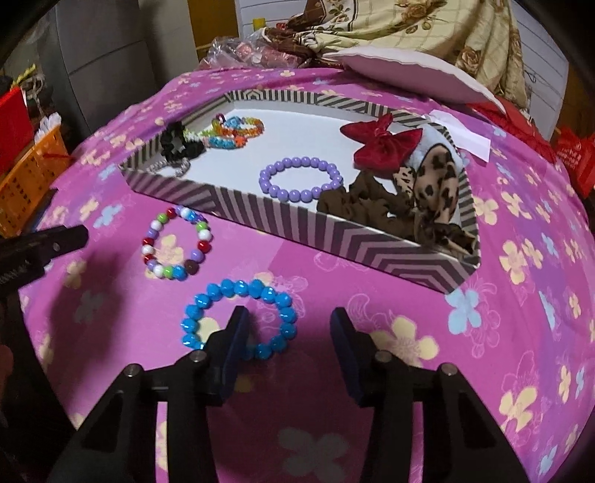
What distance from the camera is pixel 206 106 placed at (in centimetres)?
26.9

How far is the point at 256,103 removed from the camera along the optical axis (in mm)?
302

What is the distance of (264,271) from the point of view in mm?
149

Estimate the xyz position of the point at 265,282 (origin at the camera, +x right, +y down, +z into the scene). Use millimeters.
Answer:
(-14, 18, 145)

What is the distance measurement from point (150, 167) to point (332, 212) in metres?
0.23

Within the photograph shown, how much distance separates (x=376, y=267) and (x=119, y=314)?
19.0 cm

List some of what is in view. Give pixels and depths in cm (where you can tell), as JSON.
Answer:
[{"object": "orange basket", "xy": [22, 178]}, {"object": "blue bead bracelet", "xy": [256, 288]}, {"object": "red bow", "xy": [383, 143], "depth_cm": 20.0}, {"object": "pillow", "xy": [409, 74]}, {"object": "multicoloured bead bracelet", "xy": [175, 243]}, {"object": "striped box", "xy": [283, 223], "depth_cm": 14.6}]

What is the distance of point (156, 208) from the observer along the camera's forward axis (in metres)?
0.20

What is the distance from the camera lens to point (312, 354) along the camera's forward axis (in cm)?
11.8

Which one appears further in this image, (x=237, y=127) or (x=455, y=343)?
(x=237, y=127)

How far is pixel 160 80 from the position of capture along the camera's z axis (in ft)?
3.65

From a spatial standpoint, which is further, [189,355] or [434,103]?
[434,103]

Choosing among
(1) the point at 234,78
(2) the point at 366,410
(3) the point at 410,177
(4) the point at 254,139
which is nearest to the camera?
(2) the point at 366,410

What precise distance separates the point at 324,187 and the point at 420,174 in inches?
3.44

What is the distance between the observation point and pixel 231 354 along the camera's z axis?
0.08 meters

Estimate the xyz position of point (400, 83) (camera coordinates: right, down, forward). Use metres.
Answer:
(0.265, -0.399, 0.370)

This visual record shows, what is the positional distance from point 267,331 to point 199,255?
0.236 feet

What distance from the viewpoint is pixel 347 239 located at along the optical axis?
0.13m
